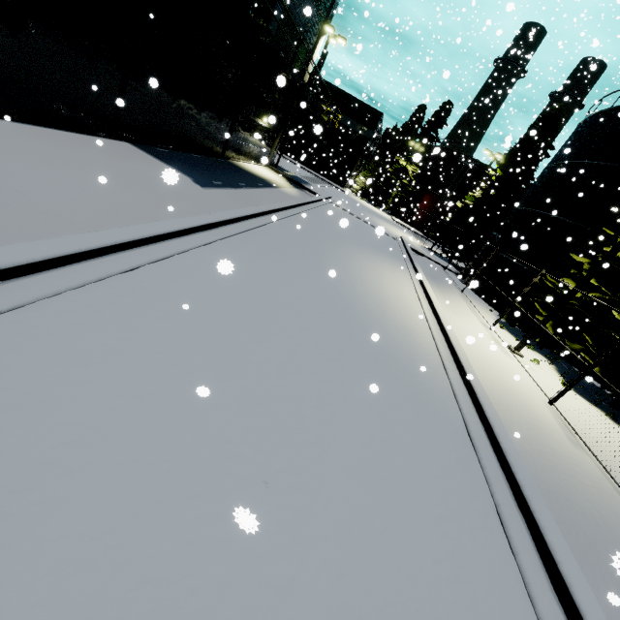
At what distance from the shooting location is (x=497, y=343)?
1237 centimetres

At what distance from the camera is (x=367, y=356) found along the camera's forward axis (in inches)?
253

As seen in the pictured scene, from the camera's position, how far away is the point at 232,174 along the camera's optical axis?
595 inches

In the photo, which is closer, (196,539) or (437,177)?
(196,539)

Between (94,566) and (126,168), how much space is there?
941cm

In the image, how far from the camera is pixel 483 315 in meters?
16.0

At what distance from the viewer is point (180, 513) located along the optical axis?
2549 mm

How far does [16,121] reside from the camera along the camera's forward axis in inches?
300

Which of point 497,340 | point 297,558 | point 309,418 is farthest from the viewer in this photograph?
point 497,340

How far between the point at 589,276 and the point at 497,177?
20.3 m

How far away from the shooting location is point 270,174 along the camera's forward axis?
22.0m

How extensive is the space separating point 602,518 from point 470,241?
26342mm

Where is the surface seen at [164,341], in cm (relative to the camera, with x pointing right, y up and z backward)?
(-190, -41, -404)

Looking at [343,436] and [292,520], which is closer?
[292,520]

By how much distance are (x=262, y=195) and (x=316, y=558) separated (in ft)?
51.5

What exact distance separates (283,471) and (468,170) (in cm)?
5256

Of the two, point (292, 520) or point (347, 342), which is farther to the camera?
point (347, 342)

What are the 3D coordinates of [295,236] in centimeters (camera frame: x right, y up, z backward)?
(-53, 274, -1162)

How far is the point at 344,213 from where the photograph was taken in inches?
965

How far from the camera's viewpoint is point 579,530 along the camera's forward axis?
5.20 metres

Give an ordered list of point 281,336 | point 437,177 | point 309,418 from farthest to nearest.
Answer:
1. point 437,177
2. point 281,336
3. point 309,418

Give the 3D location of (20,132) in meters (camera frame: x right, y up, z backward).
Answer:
(-6.72, 4.13, -7.21)

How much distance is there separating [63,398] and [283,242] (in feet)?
26.6
